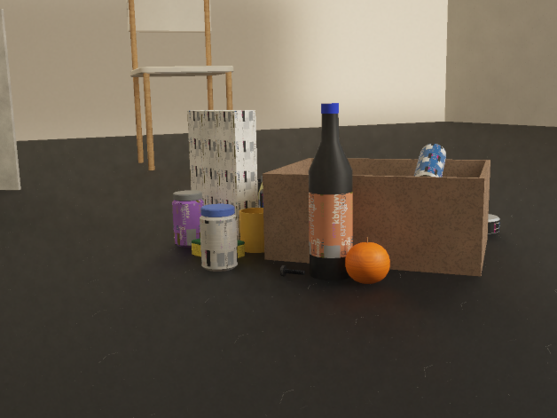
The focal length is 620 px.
How much further away from here is the mug at (252, 229) than the bottle at (330, 202)? Report lengths in mm. Answer: 215
How much further away from here is the box at (223, 158) than the jar at (218, 237)? Report lengths in mm. Answer: 206
How much further away from here is pixel (439, 163) than pixel (343, 184)? Report lengths in mm. Answer: 198
How much further away from here is pixel (285, 257) than pixel (463, 394)? Report lengths in mm. Answer: 540
Pixel (462, 229) or pixel (192, 207): which one is nearer the camera? Answer: pixel (462, 229)
Let me know the depth of pixel (217, 233). Report lengths in mm. Answer: 1123
The bottle at (330, 202) is how far from the jar at (218, 237)? Report lengths in mm. Answer: 219
Distance of the mug at (252, 229) relative to the box at (223, 158)? Report lengths in mm. Answer: 176
